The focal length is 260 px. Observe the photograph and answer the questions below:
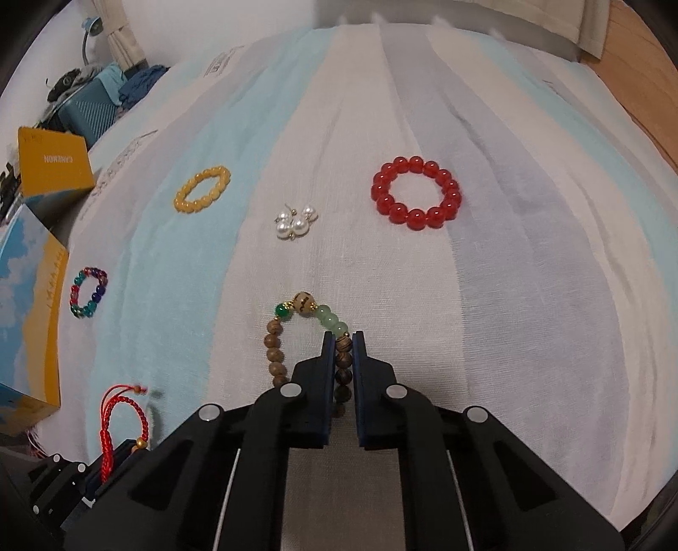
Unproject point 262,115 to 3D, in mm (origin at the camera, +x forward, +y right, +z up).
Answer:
(302, -118, 226)

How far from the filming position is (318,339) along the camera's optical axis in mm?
140

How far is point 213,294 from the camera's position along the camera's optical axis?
0.528 ft

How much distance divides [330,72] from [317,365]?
510mm

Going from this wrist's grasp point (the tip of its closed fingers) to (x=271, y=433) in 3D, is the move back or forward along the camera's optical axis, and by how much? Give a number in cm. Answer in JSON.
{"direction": "back", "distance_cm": 7.1}

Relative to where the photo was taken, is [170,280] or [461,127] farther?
[461,127]

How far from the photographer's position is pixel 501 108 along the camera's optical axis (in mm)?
282

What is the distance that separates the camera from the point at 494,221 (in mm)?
173

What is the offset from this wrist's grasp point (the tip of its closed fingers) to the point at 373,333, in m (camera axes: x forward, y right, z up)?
(0.011, 0.014, 0.005)

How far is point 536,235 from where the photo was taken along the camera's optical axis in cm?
16.3

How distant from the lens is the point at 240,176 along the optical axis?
0.223 meters

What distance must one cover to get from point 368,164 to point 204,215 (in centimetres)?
15.1

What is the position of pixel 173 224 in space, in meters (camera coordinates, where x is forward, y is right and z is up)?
(0.202, -0.162, 0.049)

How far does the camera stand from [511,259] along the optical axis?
0.510 ft

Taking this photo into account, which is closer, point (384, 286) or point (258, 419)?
point (258, 419)

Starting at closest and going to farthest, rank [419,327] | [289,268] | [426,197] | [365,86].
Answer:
[419,327] → [289,268] → [426,197] → [365,86]

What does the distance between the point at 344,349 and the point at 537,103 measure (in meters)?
0.549

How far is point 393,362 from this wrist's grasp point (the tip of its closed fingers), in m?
0.026

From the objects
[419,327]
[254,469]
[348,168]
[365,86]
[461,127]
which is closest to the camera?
[254,469]

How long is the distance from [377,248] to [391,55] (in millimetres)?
572

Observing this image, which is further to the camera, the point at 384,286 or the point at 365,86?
the point at 365,86

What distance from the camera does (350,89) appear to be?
32.1cm

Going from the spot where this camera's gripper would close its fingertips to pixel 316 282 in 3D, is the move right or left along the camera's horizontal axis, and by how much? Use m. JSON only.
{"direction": "left", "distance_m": 0.019}

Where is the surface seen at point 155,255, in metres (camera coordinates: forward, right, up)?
(0.186, -0.169, 0.019)

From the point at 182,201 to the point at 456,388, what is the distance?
0.272 metres

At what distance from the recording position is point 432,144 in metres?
0.226

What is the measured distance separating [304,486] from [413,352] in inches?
3.75
